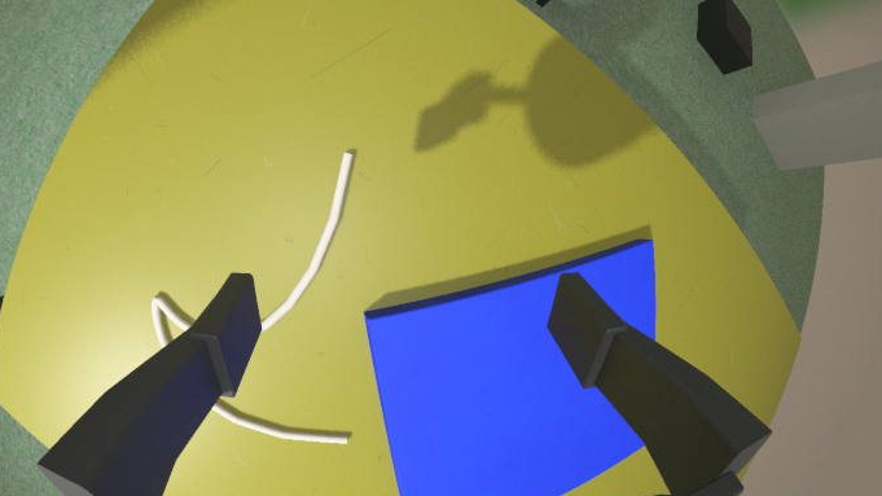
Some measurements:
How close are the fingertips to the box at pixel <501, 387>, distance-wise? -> 6.5 inches
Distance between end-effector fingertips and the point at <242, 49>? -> 7.8 inches
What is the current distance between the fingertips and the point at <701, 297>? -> 15.3 inches
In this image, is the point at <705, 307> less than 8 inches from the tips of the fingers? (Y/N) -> N
